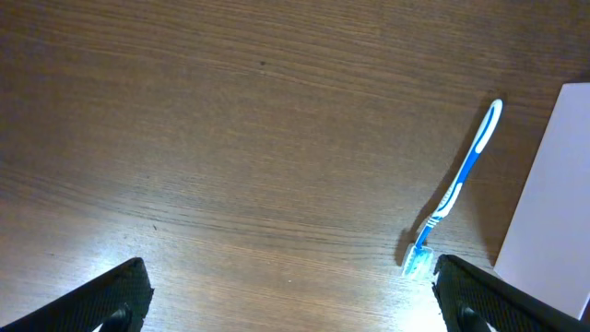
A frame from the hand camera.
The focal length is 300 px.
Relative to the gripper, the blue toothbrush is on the right.
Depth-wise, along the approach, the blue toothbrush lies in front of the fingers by 15.7 cm.
